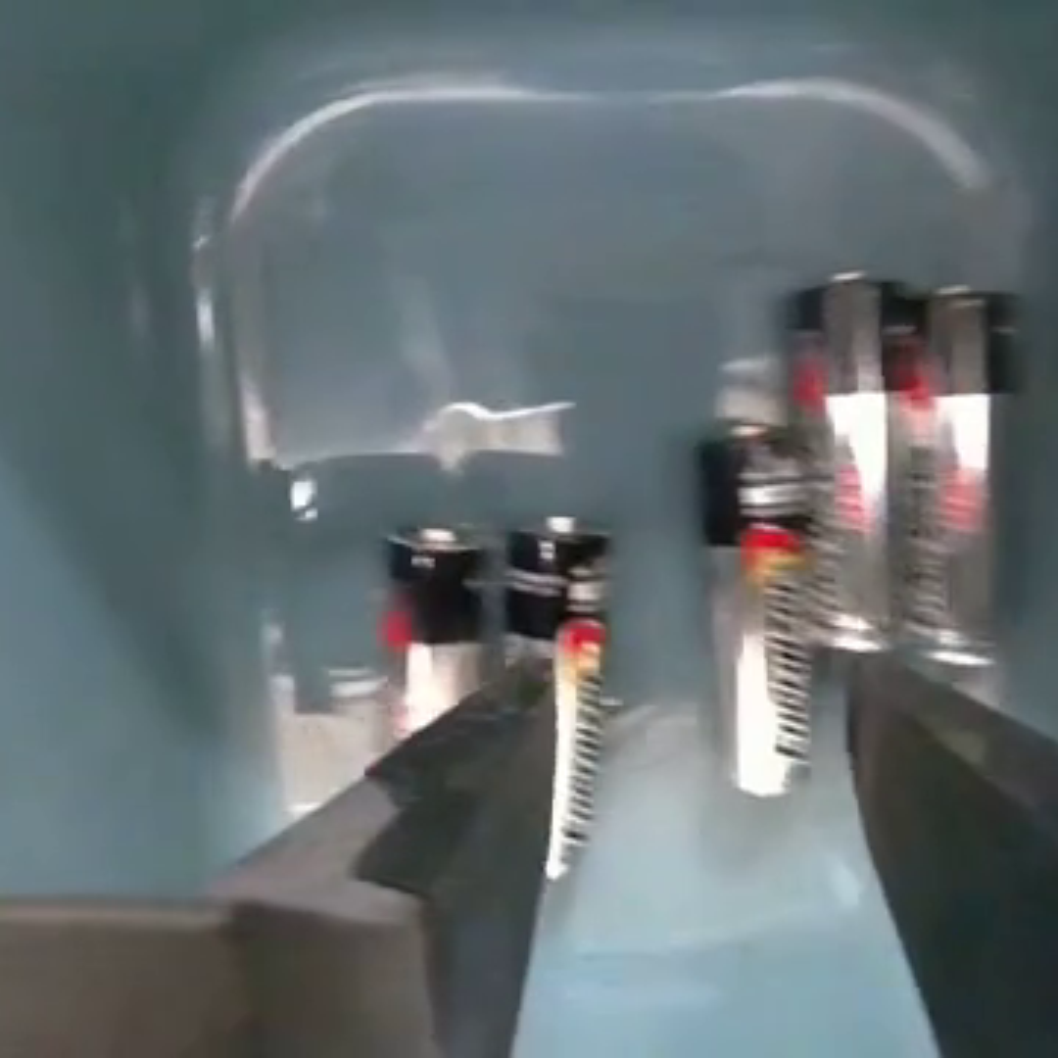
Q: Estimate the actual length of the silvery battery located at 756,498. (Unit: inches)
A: 2.1 inches
